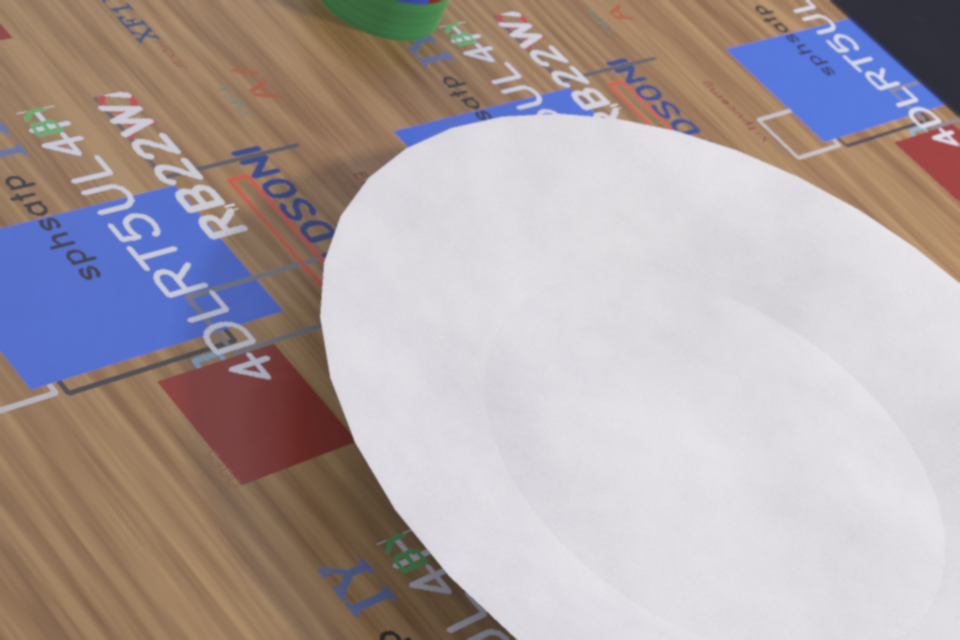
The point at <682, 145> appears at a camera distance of 65.9 cm.
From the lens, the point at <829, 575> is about 56.5 cm away.
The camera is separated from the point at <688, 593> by 54.0 cm.
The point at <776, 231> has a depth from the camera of 65.6 cm.
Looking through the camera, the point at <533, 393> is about 57.3 cm away.
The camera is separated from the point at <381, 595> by 50.5 cm.
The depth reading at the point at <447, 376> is 55.8 cm.
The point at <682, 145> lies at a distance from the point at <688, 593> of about 17.2 cm.
